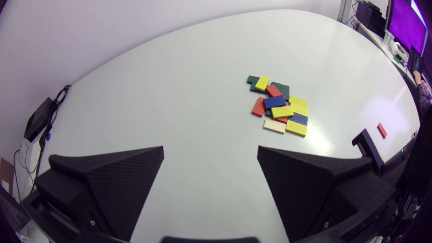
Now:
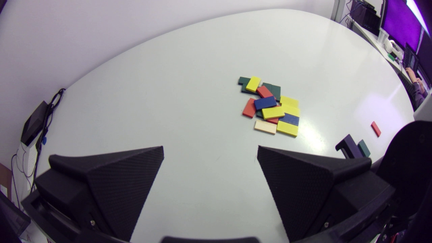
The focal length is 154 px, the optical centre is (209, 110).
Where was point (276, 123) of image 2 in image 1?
[285, 122]
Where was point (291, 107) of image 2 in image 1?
[300, 106]
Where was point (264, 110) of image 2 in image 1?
[273, 109]
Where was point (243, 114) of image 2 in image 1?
[252, 112]
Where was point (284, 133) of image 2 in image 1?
[292, 132]
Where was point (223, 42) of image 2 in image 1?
[232, 41]
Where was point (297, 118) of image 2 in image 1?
[305, 117]
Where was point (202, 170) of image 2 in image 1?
[210, 168]
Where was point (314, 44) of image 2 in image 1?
[321, 44]
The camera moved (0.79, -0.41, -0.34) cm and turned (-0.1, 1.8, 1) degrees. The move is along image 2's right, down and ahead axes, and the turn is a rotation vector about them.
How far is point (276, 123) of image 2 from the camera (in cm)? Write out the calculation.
Same point in image 1: (285, 122)
Lens distortion: too large to triangulate
Estimated depth ≈ 26.1 cm
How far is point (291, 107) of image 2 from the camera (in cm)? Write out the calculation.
Same point in image 1: (300, 106)
Lens distortion: too large to triangulate
Estimated depth ≈ 27.6 cm
